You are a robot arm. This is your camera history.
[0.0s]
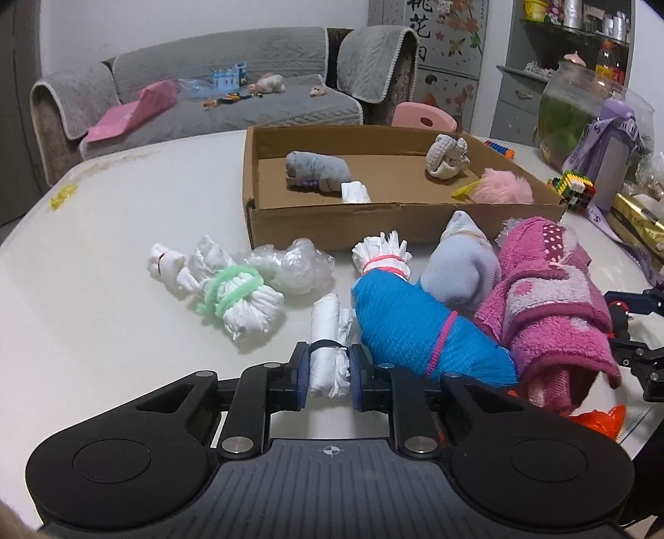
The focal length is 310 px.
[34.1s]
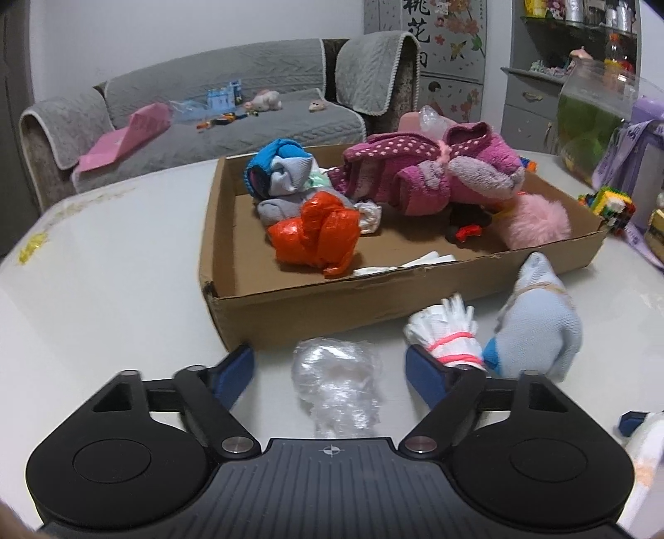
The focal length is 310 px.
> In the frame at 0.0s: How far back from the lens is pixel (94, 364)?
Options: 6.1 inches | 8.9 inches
6.1 inches
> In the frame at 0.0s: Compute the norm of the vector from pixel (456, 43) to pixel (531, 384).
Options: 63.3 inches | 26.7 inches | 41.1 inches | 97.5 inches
63.3 inches
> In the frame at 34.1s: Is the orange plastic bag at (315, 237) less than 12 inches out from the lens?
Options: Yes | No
Yes
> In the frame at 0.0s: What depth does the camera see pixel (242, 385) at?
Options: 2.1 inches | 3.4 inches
3.4 inches
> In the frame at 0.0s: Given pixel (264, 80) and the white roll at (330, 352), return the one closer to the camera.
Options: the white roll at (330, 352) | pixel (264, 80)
the white roll at (330, 352)
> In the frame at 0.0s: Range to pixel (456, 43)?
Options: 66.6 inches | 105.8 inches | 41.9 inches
41.9 inches
